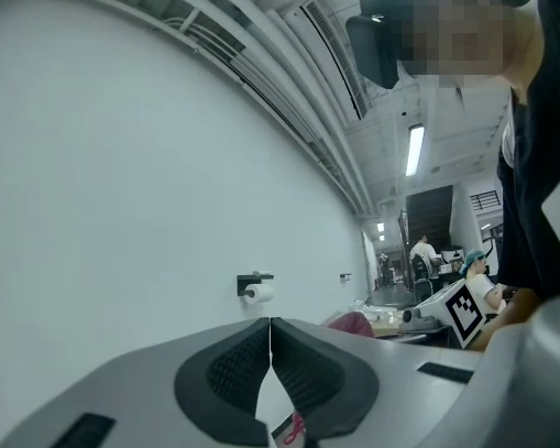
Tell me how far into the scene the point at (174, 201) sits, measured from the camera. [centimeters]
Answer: 57.1 cm
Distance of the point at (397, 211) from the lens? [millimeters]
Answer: 4193 mm
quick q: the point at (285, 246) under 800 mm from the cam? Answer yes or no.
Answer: no
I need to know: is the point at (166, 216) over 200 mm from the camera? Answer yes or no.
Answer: yes
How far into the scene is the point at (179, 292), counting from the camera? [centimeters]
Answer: 50.1 cm
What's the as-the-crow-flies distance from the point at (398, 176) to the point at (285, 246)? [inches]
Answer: 124.6 in
